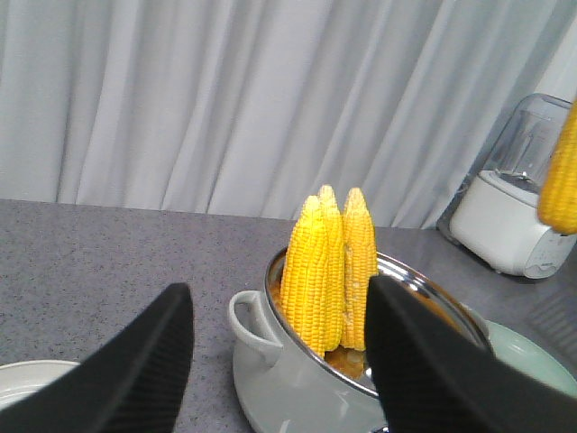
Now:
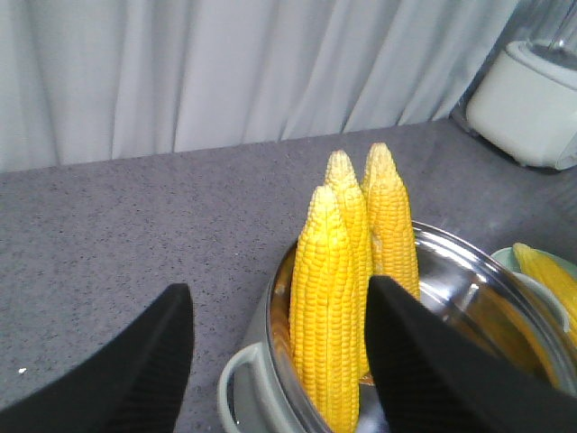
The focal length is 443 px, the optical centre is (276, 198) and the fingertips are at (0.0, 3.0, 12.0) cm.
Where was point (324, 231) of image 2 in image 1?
[309, 221]
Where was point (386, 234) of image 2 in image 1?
[355, 246]
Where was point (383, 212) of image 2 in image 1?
[354, 231]
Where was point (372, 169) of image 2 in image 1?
[349, 203]
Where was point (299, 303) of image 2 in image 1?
[289, 267]
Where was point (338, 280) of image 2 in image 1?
[316, 252]
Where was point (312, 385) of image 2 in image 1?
[291, 323]
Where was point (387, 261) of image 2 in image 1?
[355, 266]
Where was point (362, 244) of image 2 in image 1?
[337, 246]
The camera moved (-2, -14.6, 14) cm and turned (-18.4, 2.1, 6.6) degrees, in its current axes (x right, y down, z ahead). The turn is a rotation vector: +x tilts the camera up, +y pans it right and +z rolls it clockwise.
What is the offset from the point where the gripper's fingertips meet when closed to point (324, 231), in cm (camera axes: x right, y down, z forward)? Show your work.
Same point in image 1: (309, 221)
Lens distortion: small
Without the rotation = (309, 221) rotated by (18.4, -2.1, -6.6) degrees = (288, 73)
Parallax in y = 73 − 231 = -158 px
Pixels from centre = 73 − 198 = -125 px
Depth = (focal length × move down − pixels from centre × move ahead) / parallax = (443 × (-14.6) − (-125) × 14) / (-158) = (-6467.8 − (-1750)) / (-158) = -4717.8 / (-158) = 29.9 cm
Right of the camera = (x − centre x) × depth / focal length = (324 − 276) × 29.9 / 443 = 3.2 cm
Down from the camera = (y − centre y) × depth / focal length = (231 − 198) × 29.9 / 443 = 2.2 cm
Offset = (right, down, depth) − fingertips = (3.2, 2.2, 29.9) − (0.0, 3.0, 12.0) = (3.2, -0.8, 17.9) cm
Would the fingertips close on that exact spot? no
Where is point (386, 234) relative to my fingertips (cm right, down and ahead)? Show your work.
Same point in image 1: (355, 246)
Lens distortion: small
Without the rotation = (355, 246) rotated by (18.4, -2.1, -6.6) degrees = (336, 94)
Parallax in y = 94 − 234 = -140 px
Pixels from centre = 94 − 198 = -104 px
Depth = (focal length × move down − pixels from centre × move ahead) / parallax = (443 × (-14.6) − (-104) × 14) / (-140) = (-6467.8 − (-1456)) / (-140) = -5011.8 / (-140) = 35.8 cm
Right of the camera = (x − centre x) × depth / focal length = (386 − 276) × 35.8 / 443 = 8.9 cm
Down from the camera = (y − centre y) × depth / focal length = (234 − 198) × 35.8 / 443 = 2.9 cm
Offset = (right, down, depth) − fingertips = (8.9, 2.9, 35.8) − (0.0, 3.0, 12.0) = (8.9, -0.1, 23.8) cm
Would the fingertips close on that exact spot? no
